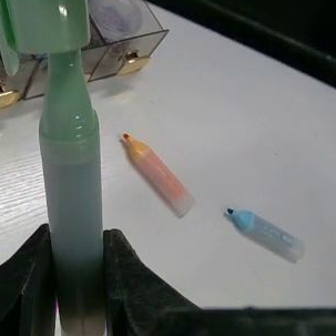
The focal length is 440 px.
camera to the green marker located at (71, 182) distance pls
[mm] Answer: 99
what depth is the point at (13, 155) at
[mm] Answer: 390
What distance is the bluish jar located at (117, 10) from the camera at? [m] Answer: 0.466
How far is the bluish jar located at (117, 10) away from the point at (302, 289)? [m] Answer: 0.364
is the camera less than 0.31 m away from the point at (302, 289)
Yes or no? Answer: No.
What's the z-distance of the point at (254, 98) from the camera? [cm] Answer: 59.6
